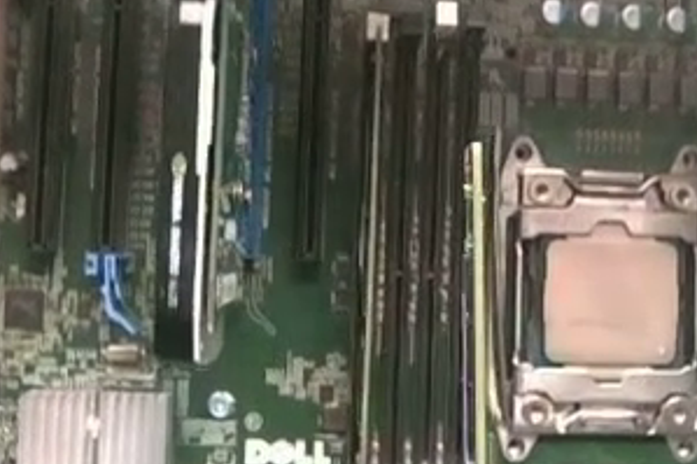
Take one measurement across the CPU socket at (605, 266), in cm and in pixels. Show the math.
Real span ≈ 8.4 cm
Edges: (603, 433), (607, 170)
Apparent span = √((607 - 603)² + (433 - 170)²) = 263 px
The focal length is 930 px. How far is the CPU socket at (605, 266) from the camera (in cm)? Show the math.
Depth = focal length × real span / apparent span = 930 × 8.4 / 263 = 29.7 cm
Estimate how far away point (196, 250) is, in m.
0.221
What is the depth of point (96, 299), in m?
0.286
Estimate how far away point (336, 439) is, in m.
0.291
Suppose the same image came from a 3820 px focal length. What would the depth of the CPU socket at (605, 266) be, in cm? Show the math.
Depth = focal length × real span / apparent span = 3820 × 8.4 / 263 = 122.0 cm
